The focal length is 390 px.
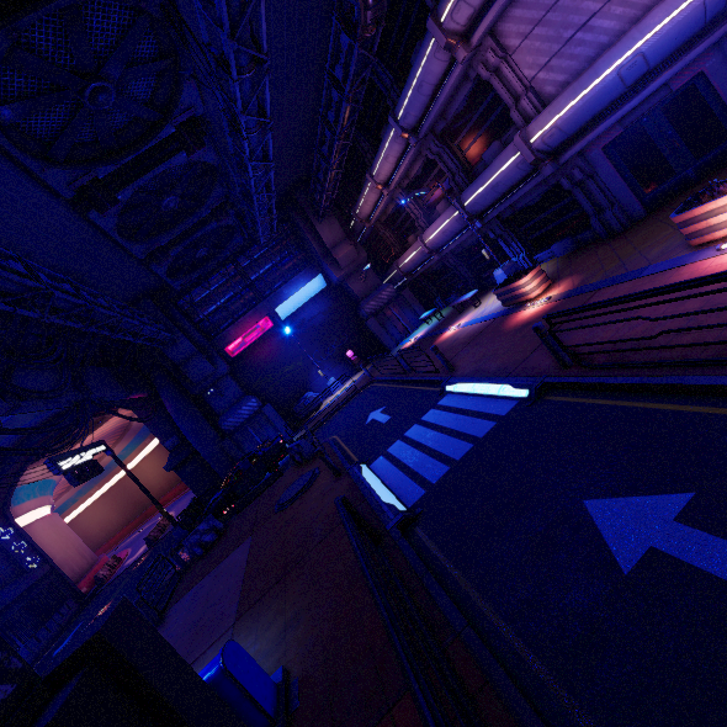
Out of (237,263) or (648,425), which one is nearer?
(648,425)

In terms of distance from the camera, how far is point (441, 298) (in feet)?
90.5

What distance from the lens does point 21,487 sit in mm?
32231

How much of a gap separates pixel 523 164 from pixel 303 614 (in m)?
14.6

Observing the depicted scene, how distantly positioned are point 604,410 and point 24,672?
7.65 m

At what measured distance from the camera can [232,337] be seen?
2878 cm

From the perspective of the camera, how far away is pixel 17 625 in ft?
83.1

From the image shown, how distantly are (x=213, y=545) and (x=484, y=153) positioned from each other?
19.2 meters

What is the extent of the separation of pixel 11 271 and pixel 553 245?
60.2 feet

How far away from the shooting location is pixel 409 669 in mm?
2840

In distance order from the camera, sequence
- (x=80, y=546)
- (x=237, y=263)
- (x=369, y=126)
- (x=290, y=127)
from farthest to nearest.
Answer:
(x=80, y=546)
(x=237, y=263)
(x=369, y=126)
(x=290, y=127)

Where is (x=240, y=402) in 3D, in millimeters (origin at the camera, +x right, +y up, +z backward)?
(-8361, -2602, -26869)

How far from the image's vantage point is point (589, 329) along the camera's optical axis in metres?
8.62

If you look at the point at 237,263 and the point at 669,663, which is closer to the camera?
the point at 669,663

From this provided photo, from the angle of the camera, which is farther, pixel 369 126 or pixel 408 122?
pixel 369 126

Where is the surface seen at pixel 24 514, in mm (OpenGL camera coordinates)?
(-27803, -12306, -32392)

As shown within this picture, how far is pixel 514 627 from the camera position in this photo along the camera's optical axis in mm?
4308

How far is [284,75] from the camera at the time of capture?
15385 millimetres

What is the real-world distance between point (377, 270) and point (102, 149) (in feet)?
74.9

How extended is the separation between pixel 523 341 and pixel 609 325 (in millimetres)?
2847

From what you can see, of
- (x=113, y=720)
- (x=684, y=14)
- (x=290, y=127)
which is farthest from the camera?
(x=290, y=127)

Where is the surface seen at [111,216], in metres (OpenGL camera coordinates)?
(-8.71, 5.10, -13.39)

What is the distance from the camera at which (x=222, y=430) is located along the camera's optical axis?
2813 centimetres
